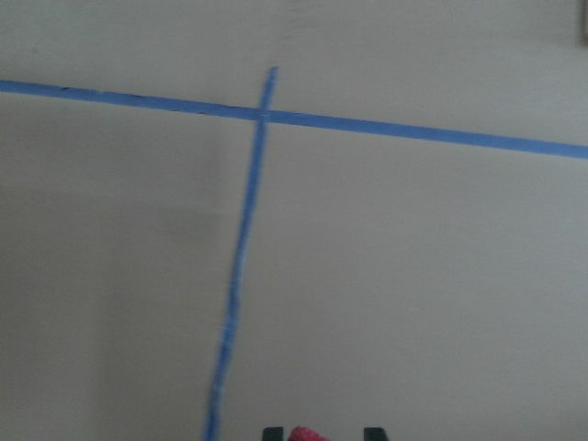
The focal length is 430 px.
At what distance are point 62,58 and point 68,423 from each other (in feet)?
0.944

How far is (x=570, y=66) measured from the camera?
327 mm

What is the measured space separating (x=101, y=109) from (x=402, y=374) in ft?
1.021

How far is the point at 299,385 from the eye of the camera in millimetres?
321

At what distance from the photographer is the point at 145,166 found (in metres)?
0.336

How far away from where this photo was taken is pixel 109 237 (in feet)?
1.093

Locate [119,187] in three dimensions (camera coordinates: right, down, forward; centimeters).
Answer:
(-13.7, -2.8, 33.6)

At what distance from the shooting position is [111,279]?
33.0 cm

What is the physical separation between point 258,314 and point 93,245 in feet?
0.459

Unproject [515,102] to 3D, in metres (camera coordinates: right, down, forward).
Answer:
(0.170, -0.093, 0.328)

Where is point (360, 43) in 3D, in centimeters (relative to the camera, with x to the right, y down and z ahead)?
(5.2, -14.1, 33.6)

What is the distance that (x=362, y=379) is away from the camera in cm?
32.0

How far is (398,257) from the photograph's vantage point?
1.065ft

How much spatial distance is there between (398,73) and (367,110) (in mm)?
38

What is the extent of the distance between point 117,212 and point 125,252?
0.032 metres

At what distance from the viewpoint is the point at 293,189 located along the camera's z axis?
33.1cm

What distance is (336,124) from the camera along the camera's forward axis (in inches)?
13.09

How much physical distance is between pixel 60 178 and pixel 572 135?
1.310ft
